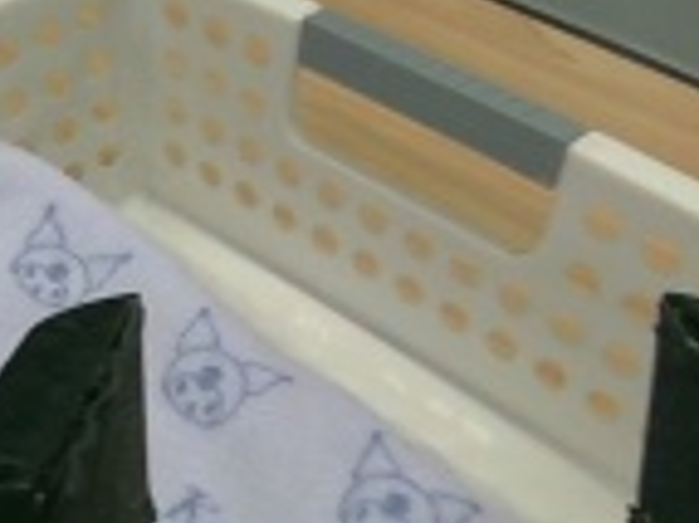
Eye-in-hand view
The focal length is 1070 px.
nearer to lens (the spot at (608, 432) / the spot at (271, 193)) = spot at (608, 432)
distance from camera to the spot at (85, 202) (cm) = 26.9
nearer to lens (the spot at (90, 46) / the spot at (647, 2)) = spot at (90, 46)
